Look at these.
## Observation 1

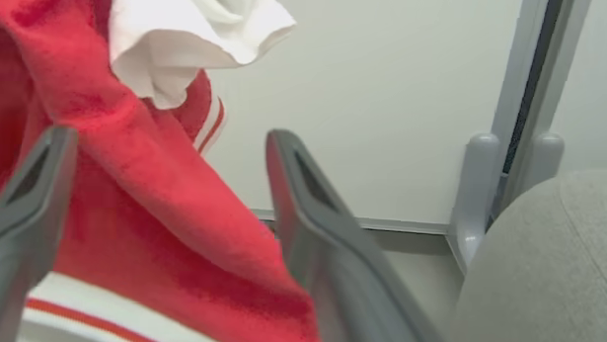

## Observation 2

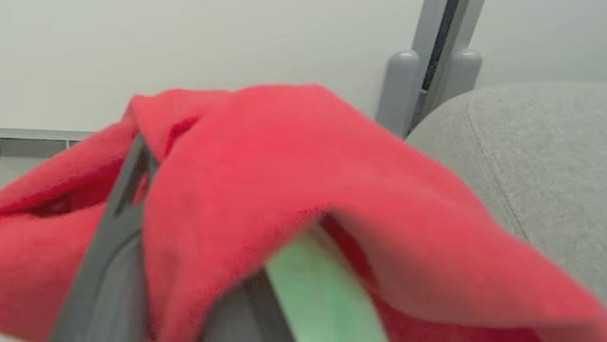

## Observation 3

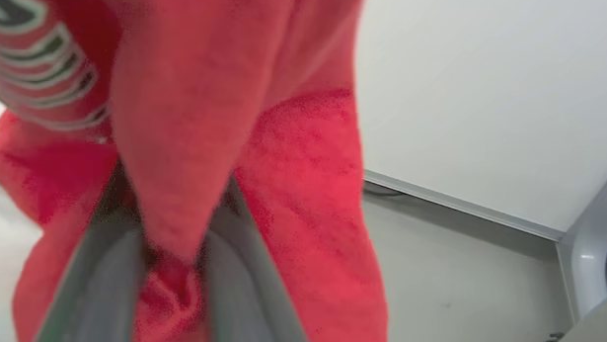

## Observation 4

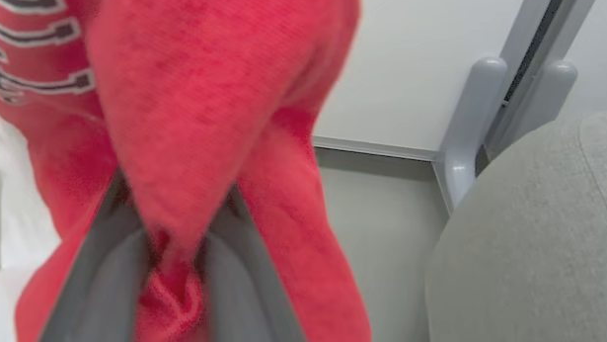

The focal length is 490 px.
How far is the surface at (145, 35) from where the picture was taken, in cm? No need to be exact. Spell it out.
Six centimetres.

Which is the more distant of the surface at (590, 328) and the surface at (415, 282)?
The surface at (415, 282).

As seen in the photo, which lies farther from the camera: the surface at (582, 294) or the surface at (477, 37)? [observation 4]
The surface at (477, 37).

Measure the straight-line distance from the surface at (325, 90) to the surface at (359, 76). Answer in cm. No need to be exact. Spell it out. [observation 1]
Five centimetres.

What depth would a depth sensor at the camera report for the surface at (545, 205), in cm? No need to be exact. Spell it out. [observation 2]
Thirty-four centimetres.

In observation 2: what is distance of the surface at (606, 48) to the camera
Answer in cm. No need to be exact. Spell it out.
Seventy-three centimetres.

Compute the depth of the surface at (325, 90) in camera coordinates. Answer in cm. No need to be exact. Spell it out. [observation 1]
Seventy centimetres.

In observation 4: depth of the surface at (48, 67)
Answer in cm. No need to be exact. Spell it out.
Seven centimetres.

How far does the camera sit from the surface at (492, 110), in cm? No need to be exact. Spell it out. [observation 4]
Seventy-two centimetres.

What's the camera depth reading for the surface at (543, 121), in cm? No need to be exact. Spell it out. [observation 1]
Seventy-four centimetres.

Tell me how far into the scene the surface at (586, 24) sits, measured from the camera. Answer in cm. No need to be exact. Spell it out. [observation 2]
Seventy centimetres.

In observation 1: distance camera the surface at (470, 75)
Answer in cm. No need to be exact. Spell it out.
Seventy centimetres.

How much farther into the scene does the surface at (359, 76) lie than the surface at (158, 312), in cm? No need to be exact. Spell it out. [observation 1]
Fifty-four centimetres.

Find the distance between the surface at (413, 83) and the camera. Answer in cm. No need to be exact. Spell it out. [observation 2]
Seventy-three centimetres.

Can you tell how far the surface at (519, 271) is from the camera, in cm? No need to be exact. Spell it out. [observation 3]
Seventy-nine centimetres.

